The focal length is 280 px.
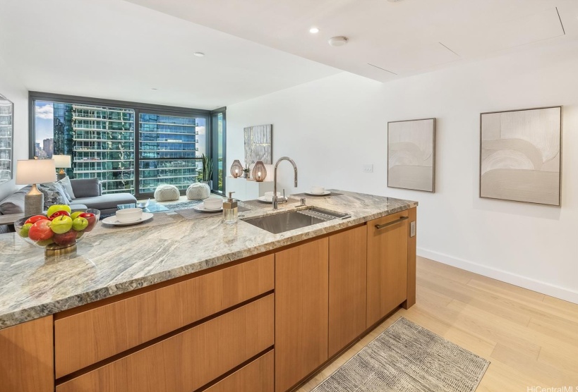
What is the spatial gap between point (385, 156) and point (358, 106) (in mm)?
854

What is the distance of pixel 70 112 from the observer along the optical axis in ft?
21.1

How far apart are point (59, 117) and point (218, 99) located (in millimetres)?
3524

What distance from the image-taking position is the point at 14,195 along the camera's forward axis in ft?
11.6

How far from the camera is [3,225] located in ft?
8.07

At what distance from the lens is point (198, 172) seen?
8265mm

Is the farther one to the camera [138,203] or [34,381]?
[138,203]

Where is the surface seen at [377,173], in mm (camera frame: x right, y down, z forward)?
(1243, -324, 3992)

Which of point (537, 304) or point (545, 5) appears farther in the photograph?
point (537, 304)

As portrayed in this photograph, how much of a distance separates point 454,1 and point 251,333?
7.59 feet

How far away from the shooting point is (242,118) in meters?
6.74

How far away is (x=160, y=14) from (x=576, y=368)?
4.13 m

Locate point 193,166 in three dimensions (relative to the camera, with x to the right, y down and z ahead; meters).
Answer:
(-2.76, -0.85, 8.19)

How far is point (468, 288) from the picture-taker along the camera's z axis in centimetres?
283

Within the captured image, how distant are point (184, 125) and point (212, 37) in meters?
5.35

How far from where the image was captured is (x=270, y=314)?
138cm

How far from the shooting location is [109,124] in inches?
272

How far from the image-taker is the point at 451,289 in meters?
2.79

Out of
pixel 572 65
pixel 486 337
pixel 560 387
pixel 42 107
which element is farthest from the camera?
pixel 42 107

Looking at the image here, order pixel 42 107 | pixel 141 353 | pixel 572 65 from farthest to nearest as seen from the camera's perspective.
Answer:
pixel 42 107, pixel 572 65, pixel 141 353

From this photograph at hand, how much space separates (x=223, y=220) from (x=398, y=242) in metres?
1.36

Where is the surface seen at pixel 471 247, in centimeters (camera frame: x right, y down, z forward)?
(207, 58, 320)

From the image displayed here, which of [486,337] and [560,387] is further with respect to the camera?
[486,337]
